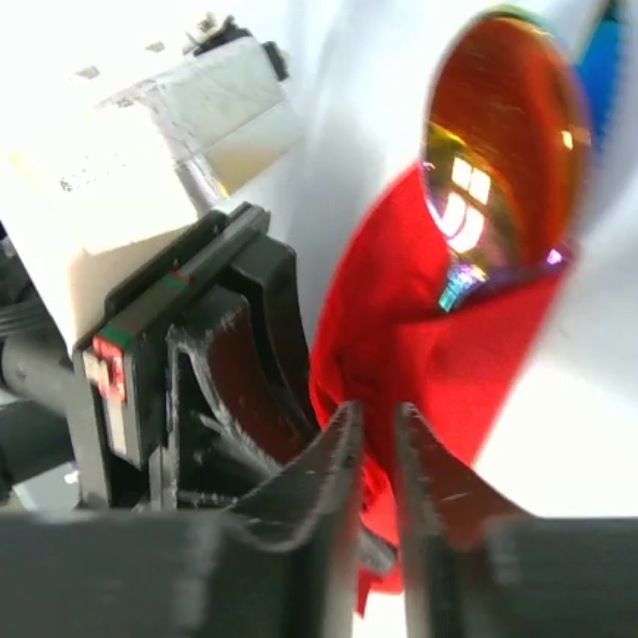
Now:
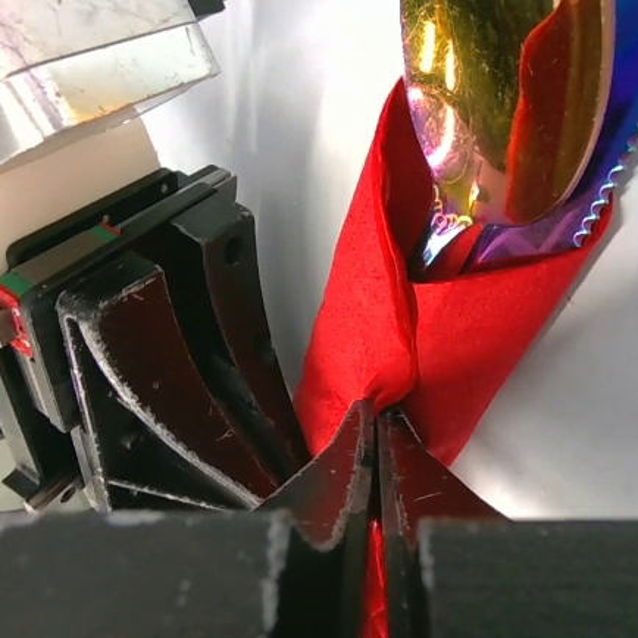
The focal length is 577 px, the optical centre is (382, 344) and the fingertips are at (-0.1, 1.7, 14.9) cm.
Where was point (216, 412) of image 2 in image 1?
[284, 421]
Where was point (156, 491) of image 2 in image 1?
[222, 497]
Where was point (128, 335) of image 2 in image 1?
[223, 360]
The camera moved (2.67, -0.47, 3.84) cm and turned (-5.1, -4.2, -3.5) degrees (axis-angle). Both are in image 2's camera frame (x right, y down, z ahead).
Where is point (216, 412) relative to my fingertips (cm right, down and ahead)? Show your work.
Same point in image 1: (284, 421)
Lens distortion: small
Corrected for the turn = (284, 421) rotated by (5.1, 4.2, 3.5) degrees = (325, 364)
Parallax in x = 325 - 216 = 109 px
Pixels from centre = 325 - 382 = -57 px
Depth = (focal length × move right - pixels from centre × move ahead) / parallax = (577 × 2.67 - (-57) × 3.84) / 109 = (1540.59 - (-218.88)) / 109 = 1759.47 / 109 = 16.1 cm
Right of the camera = (x - centre x) × depth / focal length = (216 - 382) × 16.1 / 577 = -4.6 cm
Down from the camera = (y - centre y) × depth / focal length = (412 - 344) × 16.1 / 577 = 1.9 cm
Offset = (right, down, depth) - fingertips = (-4.6, 1.9, 16.1) - (-0.1, 1.7, 14.9) = (-4.5, 0.2, 1.2) cm
If I closed now, would that point be between the fingertips? maybe
